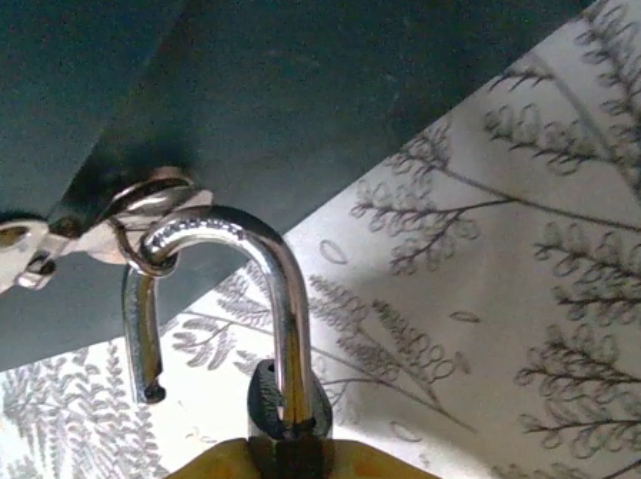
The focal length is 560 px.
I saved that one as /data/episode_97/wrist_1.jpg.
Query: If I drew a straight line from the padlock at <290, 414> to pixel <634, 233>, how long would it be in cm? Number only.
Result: 5.3
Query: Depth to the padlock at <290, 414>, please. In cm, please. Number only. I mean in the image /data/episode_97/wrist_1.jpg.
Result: 7.9
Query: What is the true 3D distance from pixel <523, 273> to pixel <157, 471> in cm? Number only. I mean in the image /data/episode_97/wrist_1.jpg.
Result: 13.7
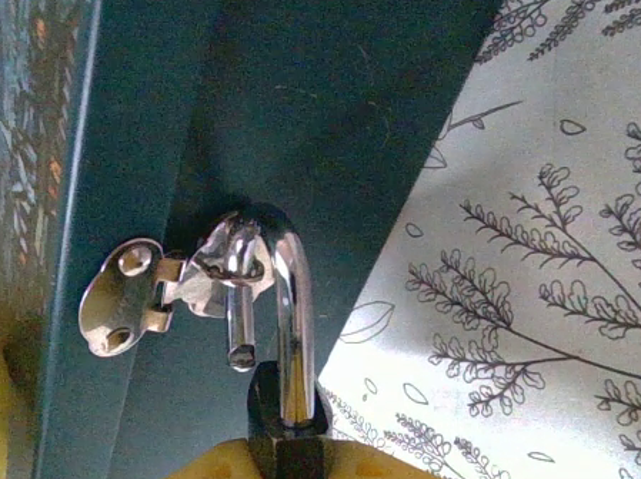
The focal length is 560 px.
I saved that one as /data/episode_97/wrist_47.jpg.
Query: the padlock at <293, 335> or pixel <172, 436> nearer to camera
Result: padlock at <293, 335>
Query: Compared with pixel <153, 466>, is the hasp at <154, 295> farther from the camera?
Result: No
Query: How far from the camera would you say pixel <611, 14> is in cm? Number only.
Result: 9.1
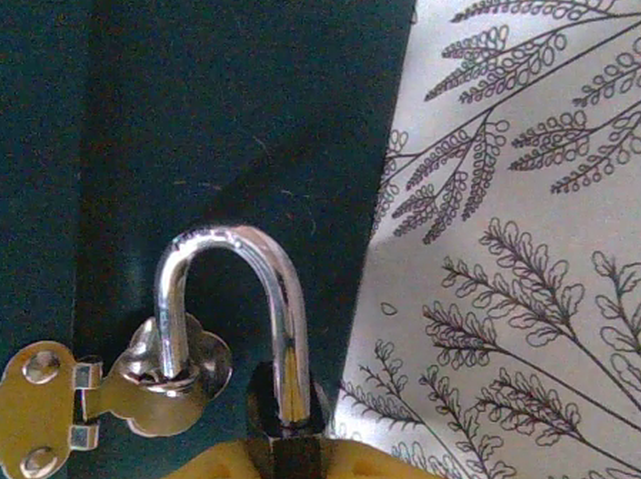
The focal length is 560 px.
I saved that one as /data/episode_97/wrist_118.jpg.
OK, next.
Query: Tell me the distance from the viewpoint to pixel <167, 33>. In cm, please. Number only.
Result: 8.2
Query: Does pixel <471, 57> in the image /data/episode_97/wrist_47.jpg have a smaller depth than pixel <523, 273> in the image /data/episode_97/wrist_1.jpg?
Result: No
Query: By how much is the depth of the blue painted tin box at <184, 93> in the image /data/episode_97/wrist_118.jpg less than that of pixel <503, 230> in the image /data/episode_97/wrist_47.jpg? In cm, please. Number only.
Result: 2.2
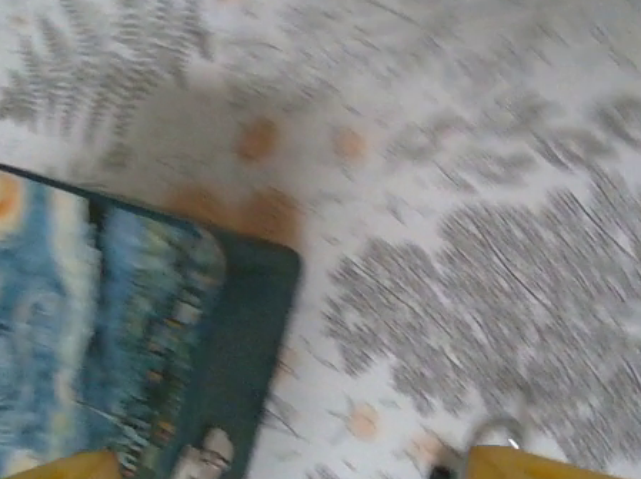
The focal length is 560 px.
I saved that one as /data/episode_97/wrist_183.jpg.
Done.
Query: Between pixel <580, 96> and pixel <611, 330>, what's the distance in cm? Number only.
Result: 8.7
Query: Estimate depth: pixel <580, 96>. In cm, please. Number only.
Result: 21.4
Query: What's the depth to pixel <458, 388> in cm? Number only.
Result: 22.0
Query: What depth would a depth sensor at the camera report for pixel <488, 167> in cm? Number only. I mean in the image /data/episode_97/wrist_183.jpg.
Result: 22.3
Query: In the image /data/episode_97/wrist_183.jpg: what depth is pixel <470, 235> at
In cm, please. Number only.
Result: 22.4
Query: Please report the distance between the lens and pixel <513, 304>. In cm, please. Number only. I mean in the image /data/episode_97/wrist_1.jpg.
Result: 8.8
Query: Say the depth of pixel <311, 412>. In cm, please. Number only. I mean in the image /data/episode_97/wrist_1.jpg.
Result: 8.0
